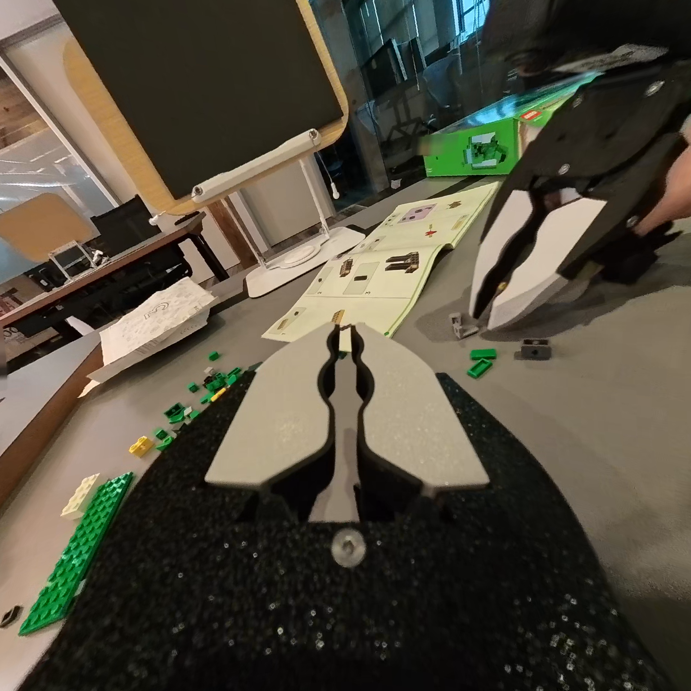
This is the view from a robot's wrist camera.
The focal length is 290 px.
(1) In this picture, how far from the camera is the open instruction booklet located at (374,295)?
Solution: 13.0 inches
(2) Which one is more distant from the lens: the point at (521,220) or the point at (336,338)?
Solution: the point at (521,220)
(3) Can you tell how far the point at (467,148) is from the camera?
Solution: 20.3 inches
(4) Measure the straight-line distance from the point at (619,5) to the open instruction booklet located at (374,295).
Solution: 9.5 inches
